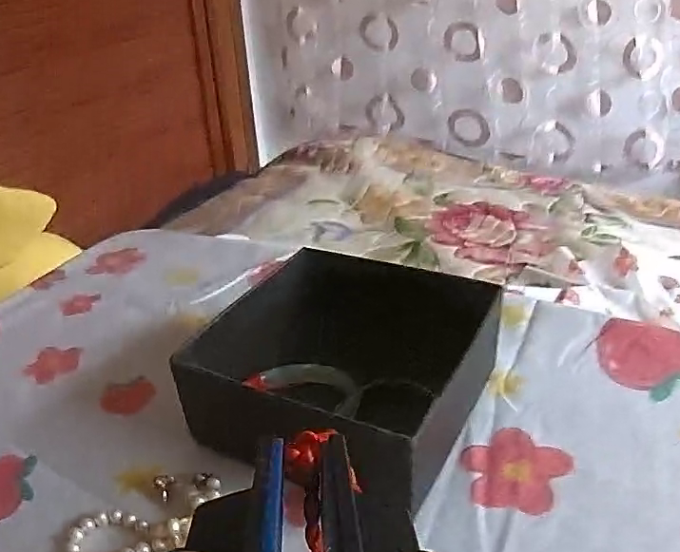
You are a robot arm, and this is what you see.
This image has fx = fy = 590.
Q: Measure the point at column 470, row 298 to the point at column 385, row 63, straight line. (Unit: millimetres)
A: Close to 1962mm.
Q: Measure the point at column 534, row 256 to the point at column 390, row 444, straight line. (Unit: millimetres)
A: Close to 883mm.
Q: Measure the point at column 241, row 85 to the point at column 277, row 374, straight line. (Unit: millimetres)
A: Close to 2191mm.
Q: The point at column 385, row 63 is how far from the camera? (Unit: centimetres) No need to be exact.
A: 210cm or so.
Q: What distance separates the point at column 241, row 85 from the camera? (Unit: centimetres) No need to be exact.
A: That's 231cm.
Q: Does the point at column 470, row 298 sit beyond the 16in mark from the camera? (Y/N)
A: N
